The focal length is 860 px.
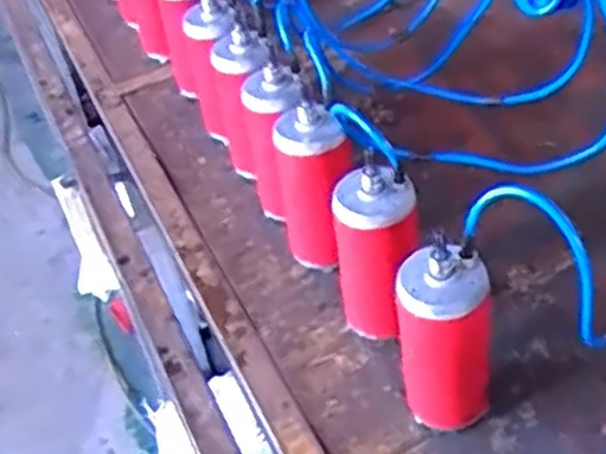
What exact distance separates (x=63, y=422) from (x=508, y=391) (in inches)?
47.73

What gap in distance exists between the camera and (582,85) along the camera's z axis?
102.8 centimetres

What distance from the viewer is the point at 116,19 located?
4.983 ft

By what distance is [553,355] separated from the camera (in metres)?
0.807

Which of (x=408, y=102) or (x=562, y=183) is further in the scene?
(x=408, y=102)

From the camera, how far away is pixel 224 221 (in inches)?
40.97

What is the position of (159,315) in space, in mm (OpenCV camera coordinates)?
(-144, 91, 919)

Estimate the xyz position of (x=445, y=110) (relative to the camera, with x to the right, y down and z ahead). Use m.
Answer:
(0.176, -0.144, 1.055)

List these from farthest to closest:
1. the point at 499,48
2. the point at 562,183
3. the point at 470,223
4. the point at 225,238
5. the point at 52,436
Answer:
the point at 52,436 > the point at 499,48 > the point at 225,238 > the point at 562,183 > the point at 470,223

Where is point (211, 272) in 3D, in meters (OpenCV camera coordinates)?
(-0.099, 0.050, 0.982)

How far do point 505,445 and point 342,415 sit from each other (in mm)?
157

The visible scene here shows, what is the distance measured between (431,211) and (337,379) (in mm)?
286

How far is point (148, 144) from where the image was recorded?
1176 mm

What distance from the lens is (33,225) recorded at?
2191 millimetres

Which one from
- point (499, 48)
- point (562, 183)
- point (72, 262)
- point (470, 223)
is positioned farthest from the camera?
point (72, 262)

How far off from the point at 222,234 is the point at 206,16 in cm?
25.7

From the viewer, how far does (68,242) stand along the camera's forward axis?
6.879 feet

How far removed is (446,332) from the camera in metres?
0.683

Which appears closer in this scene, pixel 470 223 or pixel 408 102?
pixel 470 223

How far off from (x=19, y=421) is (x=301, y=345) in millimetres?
1143

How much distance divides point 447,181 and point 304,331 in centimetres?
27.5

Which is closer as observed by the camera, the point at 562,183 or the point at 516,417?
the point at 516,417

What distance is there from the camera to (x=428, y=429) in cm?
77.8
